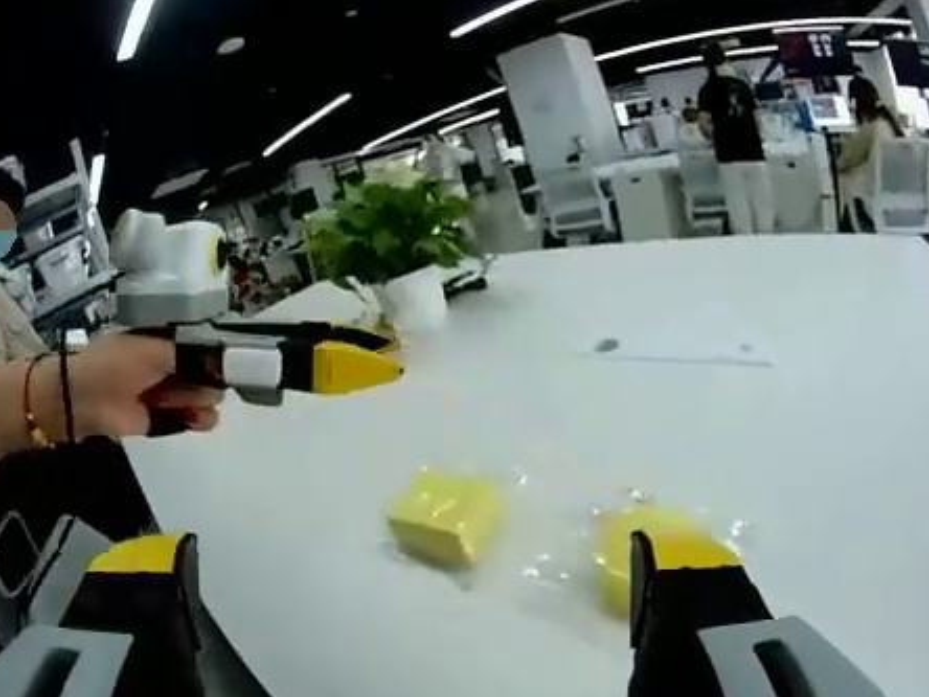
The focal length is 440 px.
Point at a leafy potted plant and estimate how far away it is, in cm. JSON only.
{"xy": [390, 237], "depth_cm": 79.8}
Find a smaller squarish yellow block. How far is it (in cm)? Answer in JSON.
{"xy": [444, 520], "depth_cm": 35.2}
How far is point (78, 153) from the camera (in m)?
1.649
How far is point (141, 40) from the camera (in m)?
1.828
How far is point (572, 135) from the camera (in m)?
4.752
